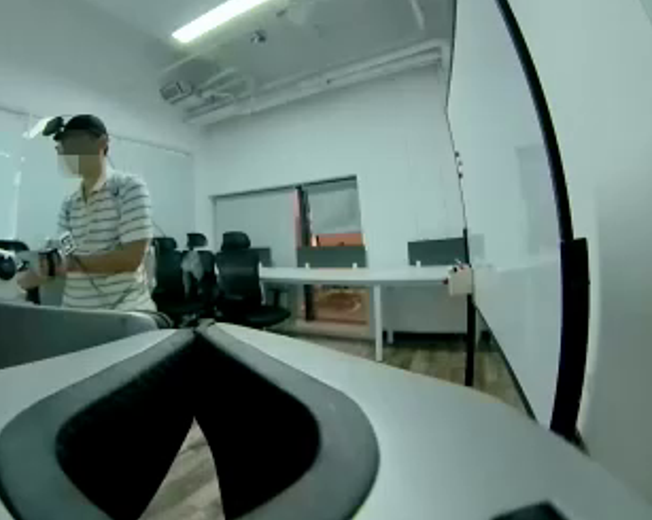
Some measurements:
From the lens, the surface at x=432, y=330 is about 3.415 m away.
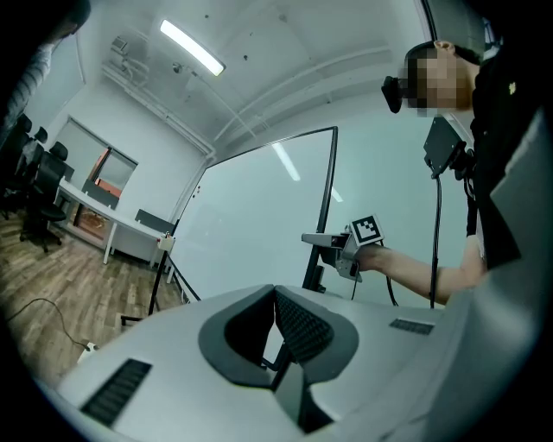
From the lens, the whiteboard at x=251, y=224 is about 0.495 m away.
